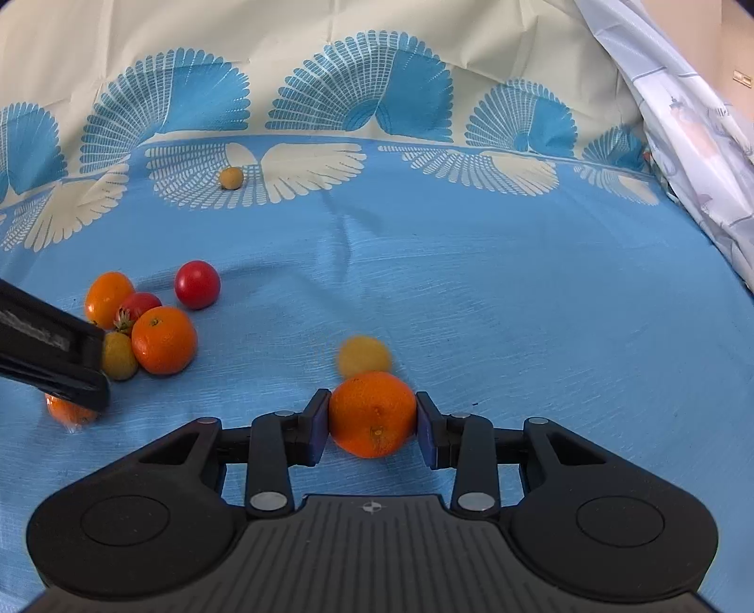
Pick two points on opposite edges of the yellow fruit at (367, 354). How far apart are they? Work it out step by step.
Actual span ≈ 2.7 cm
Endpoints: (336, 360), (389, 351)
Span in pixels = √((389 − 336)² + (360 − 351)²) = 54 px
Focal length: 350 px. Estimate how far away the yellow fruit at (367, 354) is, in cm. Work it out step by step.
Depth = focal length × actual span ÷ span in pixels = 350 × 2.7 ÷ 54 = 17.5 cm
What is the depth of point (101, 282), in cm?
17.6
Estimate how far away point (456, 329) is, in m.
0.20
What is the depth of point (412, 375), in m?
0.17
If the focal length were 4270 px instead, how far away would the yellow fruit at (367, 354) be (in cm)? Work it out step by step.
Depth = focal length × actual span ÷ span in pixels = 4270 × 2.7 ÷ 54 = 213.5 cm
